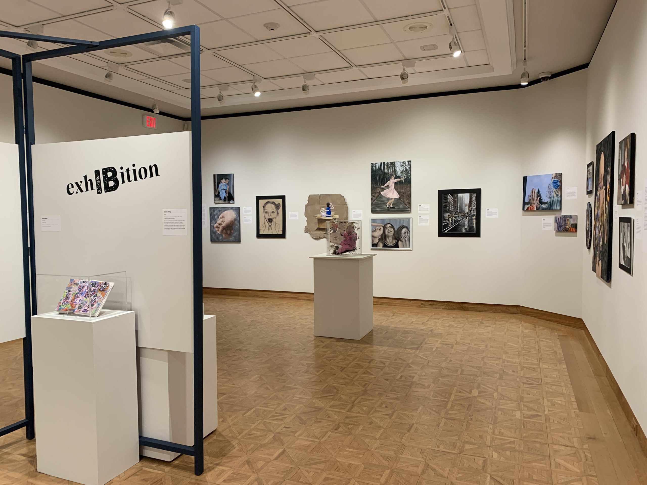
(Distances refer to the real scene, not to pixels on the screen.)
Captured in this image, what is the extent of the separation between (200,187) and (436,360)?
365 cm

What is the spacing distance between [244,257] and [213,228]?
1.02 metres

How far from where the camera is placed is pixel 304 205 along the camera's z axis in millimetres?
9766

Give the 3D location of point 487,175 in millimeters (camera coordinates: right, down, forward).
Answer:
(2807, -1142, 8328)

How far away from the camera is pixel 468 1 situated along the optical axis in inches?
201

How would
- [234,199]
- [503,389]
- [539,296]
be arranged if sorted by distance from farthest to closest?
[234,199] > [539,296] > [503,389]

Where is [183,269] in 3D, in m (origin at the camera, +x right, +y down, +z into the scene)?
(-0.88, 0.17, 3.05)

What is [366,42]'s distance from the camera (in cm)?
627

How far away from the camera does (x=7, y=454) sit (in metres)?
3.37

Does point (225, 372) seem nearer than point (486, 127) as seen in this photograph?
Yes

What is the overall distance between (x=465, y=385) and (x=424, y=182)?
15.7ft

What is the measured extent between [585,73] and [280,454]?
21.9ft

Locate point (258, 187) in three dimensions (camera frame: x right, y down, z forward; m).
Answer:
(-1.37, -1.15, 10.22)

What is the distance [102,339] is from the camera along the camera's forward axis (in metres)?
2.93

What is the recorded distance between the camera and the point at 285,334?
6895 millimetres

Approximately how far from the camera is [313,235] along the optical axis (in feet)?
31.9

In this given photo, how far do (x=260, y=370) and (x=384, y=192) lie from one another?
4806mm

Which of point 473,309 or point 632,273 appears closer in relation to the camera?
point 632,273

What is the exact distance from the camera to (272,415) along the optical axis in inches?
158

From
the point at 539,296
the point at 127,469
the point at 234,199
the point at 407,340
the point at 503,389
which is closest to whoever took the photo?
the point at 127,469

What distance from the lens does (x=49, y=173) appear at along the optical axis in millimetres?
3453

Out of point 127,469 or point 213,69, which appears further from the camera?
point 213,69

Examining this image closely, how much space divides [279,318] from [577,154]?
17.1ft
